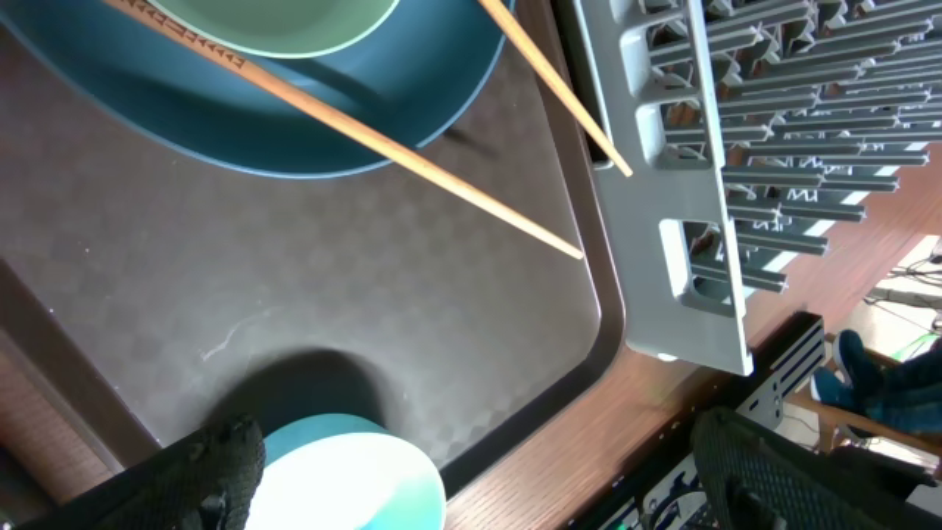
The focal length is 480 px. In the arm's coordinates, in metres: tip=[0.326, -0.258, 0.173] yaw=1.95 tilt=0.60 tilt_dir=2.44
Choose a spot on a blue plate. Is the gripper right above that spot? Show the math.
Blue plate: pixel (404, 80)
Going straight down, the gripper lands at: (294, 274)
Error right in the picture ~ 0.054 m
Error up in the picture ~ 0.097 m
Picture right, in the arm's axes = (cos(yaw), sin(yaw)) = (cos(1.95), sin(1.95)) = (-0.370, 0.929)
Picture up, in the arm's axes = (-sin(yaw), cos(yaw)) = (-0.929, -0.370)
Move = error right * picture right + error up * picture up = 0.054 * (-0.370, 0.929) + 0.097 * (-0.929, -0.370) = (-0.110, 0.014) m
Goal = tip + move = (0.326, -0.258) + (-0.110, 0.014) = (0.216, -0.244) m
Distance to move = sqrt((-0.110)**2 + 0.014**2) = 0.111 m
Lined up (within 0.02 m)? 0.111 >= 0.02, so no
